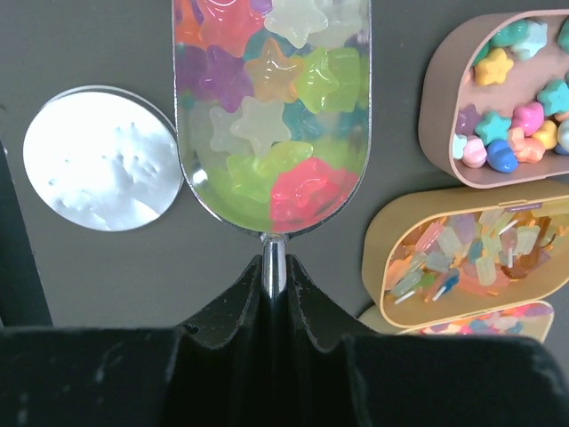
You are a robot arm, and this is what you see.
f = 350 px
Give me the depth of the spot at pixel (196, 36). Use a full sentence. As far as I can tell, the spot at pixel (196, 36) is 9.0 centimetres from the camera.
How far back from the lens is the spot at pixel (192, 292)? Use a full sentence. The distance from the camera to the spot at pixel (192, 292) is 26.1 centimetres.
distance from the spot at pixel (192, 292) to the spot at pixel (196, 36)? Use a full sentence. Between the spot at pixel (192, 292) and the spot at pixel (196, 36), the distance is 20.5 centimetres.
